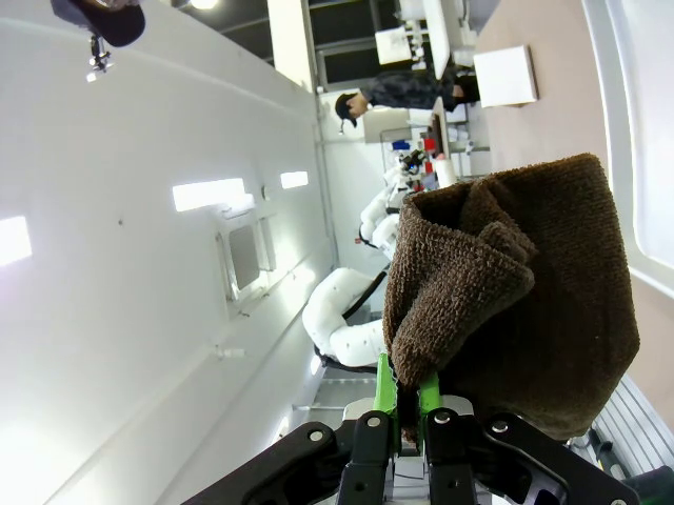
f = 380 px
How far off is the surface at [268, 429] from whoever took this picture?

It's about 3.41 m away.

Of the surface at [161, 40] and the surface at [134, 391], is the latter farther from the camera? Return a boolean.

False

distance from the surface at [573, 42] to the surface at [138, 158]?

Just about 2.41 m.

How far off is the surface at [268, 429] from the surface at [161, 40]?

Estimated: 3.52 m.

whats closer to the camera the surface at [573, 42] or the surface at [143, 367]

Should be the surface at [573, 42].

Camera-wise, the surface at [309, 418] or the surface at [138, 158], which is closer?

The surface at [138, 158] is the nearer one.

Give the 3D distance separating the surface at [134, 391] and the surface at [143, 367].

Roughly 0.17 m.

